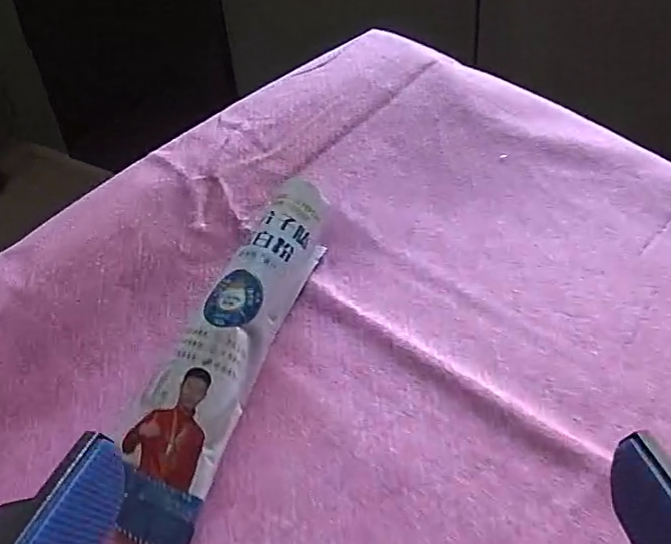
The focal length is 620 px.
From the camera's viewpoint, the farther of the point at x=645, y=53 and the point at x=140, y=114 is the point at x=140, y=114.
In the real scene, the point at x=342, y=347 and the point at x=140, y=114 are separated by 109 cm, point to point.
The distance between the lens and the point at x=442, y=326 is 20 cm.
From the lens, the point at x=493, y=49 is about 69 cm away.
